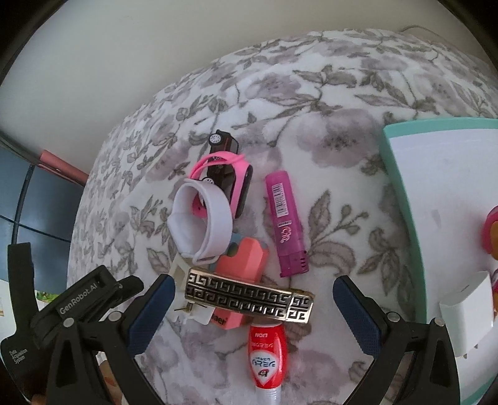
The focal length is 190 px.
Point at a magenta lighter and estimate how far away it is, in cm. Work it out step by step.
Position in the image: (285, 224)
Edges: (273, 226), (300, 221)
Span in pixels = sqrt((300 - 273)^2 + (226 - 221)^2) = 27 px
Real span ≈ 1.9 cm
Depth = focal length * real span / span in pixels = 190 * 1.9 / 27 = 13.4 cm
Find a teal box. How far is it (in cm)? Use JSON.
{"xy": [401, 199], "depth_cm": 9.3}
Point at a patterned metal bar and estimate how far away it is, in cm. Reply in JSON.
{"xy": [249, 299], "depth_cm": 10.8}
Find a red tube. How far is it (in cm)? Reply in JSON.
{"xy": [266, 358], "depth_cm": 10.2}
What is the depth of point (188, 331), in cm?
15.3
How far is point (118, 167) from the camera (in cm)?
34.4
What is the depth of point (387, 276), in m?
0.100
